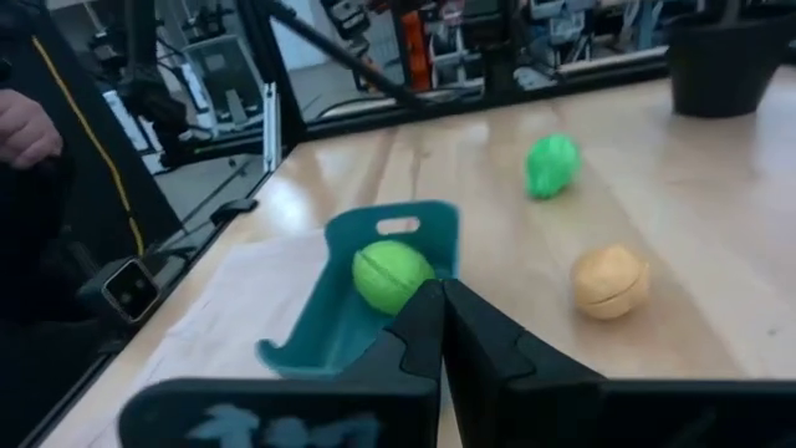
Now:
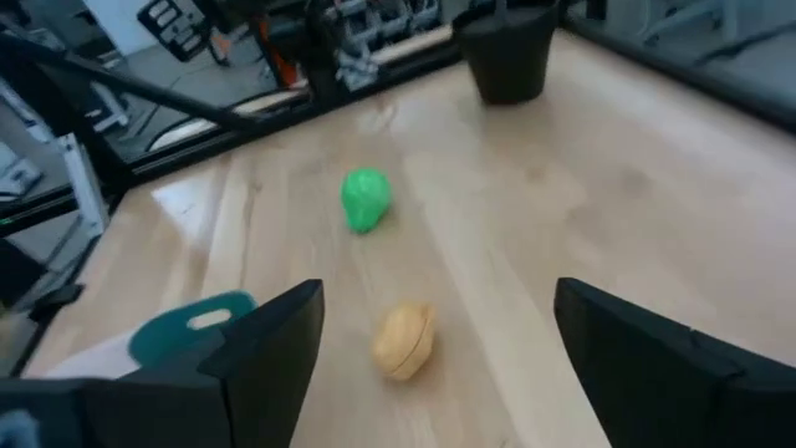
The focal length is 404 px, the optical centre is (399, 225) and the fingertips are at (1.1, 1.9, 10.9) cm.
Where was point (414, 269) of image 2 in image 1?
[605, 235]
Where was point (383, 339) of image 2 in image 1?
[595, 268]
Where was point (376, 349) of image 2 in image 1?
[580, 279]
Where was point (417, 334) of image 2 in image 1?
[634, 274]
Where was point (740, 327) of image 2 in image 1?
out of view
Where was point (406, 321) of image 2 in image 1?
[621, 258]
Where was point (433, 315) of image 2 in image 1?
[649, 263]
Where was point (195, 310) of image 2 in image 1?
[385, 213]
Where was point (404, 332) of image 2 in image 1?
[620, 268]
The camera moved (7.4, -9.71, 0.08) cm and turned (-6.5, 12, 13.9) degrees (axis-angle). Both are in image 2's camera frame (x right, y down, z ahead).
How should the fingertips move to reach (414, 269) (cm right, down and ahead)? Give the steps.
In image 1: (605, 235)
Lens distortion: small
Without the rotation = (605, 235) rotated by (6.5, -12, -13.9) degrees = (501, 154)
Parallax in y = 154 - 269 = -115 px
Pixels from centre = 154 - 225 = -71 px
Depth = (focal length * move down - pixels from centre * move ahead) / parallax = (404 * (-9.71) - (-71) * 0.08) / (-115) = (-3922.84 - (-5.68)) / (-115) = -3917.16 / (-115) = 34.1 cm
Right of the camera = (x - centre x) * depth / focal length = (414 - 399) * 34.1 / 404 = 1.3 cm
Down from the camera = (y - centre y) * depth / focal length = (269 - 225) * 34.1 / 404 = 3.7 cm
From the fingertips = (right, down, depth) - fingertips = (1.3, 3.7, 34.1) - (1.1, 1.9, 10.9) = (0.2, 1.8, 23.2) cm
Between the fingers? no
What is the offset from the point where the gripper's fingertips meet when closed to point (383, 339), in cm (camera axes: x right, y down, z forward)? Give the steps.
In image 1: (595, 268)
Lens distortion: small
Without the rotation = (595, 268) rotated by (6.5, -12, -13.9) degrees = (498, 186)
Parallax in y = 186 - 339 = -153 px
Pixels from centre = 186 - 225 = -39 px
Depth = (focal length * move down - pixels from centre * move ahead) / parallax = (404 * (-9.71) - (-39) * 0.08) / (-153) = (-3922.84 - (-3.12)) / (-153) = -3919.72 / (-153) = 25.6 cm
Right of the camera = (x - centre x) * depth / focal length = (383 - 399) * 25.6 / 404 = -1.0 cm
Down from the camera = (y - centre y) * depth / focal length = (339 - 225) * 25.6 / 404 = 7.2 cm
From the fingertips = (right, down, depth) - fingertips = (-1.0, 7.2, 25.6) - (1.1, 1.9, 10.9) = (-2.1, 5.3, 14.7) cm
Between the fingers? no
